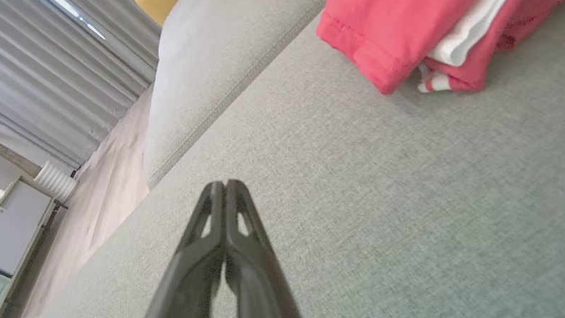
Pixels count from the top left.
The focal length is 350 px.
What depth does the camera see the spot at pixel x=396, y=150 at?
A) 15.5 in
B) 8.1 in
C) 29.6 in
D) 56.7 in
B)
Depth order question: does the spot at pixel x=176, y=59 come after the spot at pixel x=138, y=281 going away from the camera?
A) Yes
B) No
A)
Work out how far the spot at pixel x=312, y=271 is from the camera's viewpoint.
A) 17.5 in
B) 7.6 in
C) 5.0 in
D) 11.5 in
B)
From the camera, how far is the spot at pixel x=233, y=199?
A) 2.1 in
B) 6.3 in
C) 3.6 in
C)
Which sits closer to the camera, the spot at pixel x=550, y=72 or the spot at pixel x=4, y=110, in this frame?
A) the spot at pixel x=550, y=72
B) the spot at pixel x=4, y=110
A)
how far apart the spot at pixel x=176, y=59 and the spot at pixel x=550, y=72
A) 20.3 in
B) 35.2 in
B)
